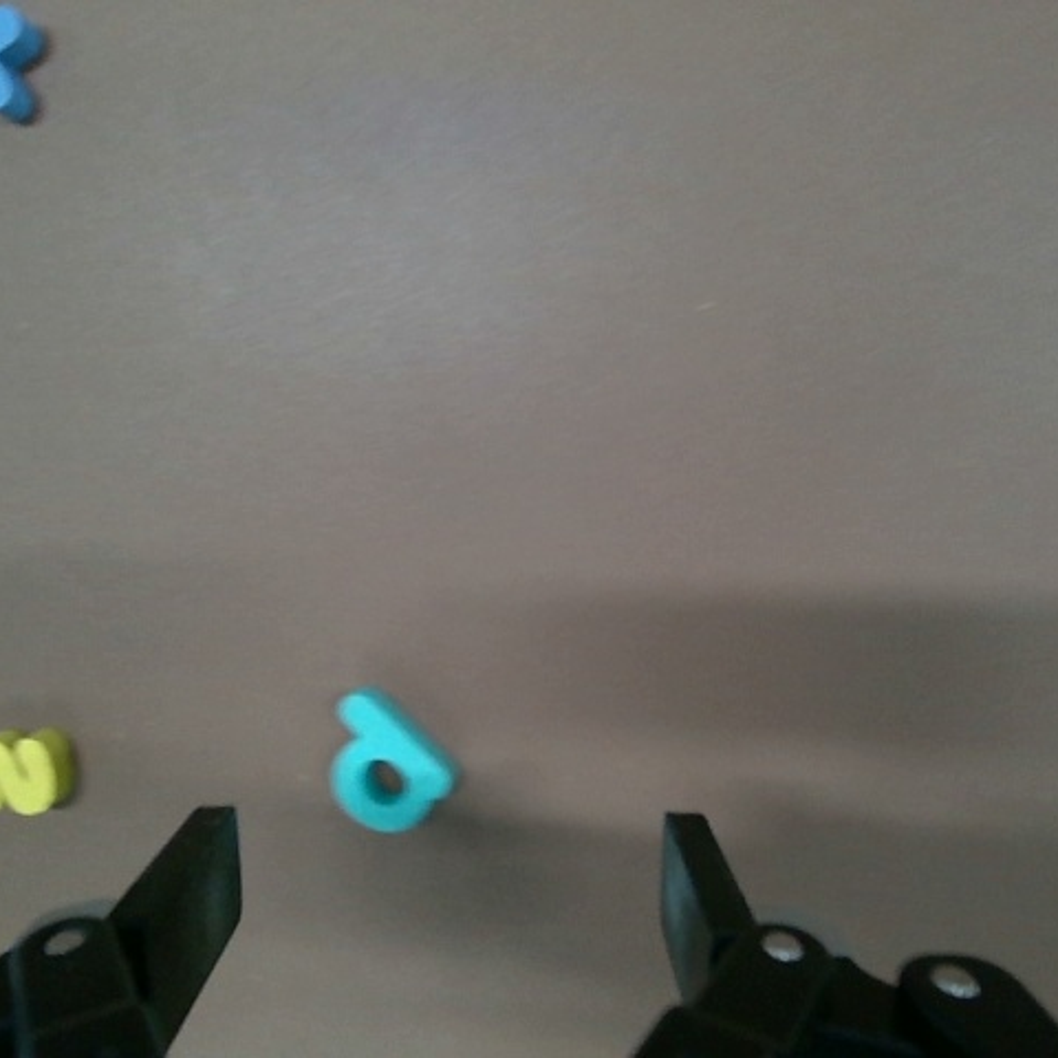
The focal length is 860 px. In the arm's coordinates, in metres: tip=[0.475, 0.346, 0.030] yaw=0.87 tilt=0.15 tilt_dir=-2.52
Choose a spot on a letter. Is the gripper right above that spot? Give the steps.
Letter: pixel (384, 765)
Where the gripper would land: (490, 769)
Error right in the image ≈ -0.025 m
Error up in the image ≈ 0.001 m
Image right, in the arm's axes = (cos(yaw), sin(yaw)) = (cos(0.87), sin(0.87)) = (0.645, 0.764)
Image up, in the arm's axes = (-sin(yaw), cos(yaw)) = (-0.764, 0.645)
Move = error right × image right + error up × image up = -0.025 × (0.645, 0.764) + 0.001 × (-0.764, 0.645) = (-0.017, -0.018) m
New position = tip + move = (0.475, 0.346) + (-0.017, -0.018) = (0.458, 0.328) m
Length of the move = √((-0.017)² + (-0.018)²) = 0.025 m
Lined up (within 0.02 m)? 0.025 ≥ 0.02, so no
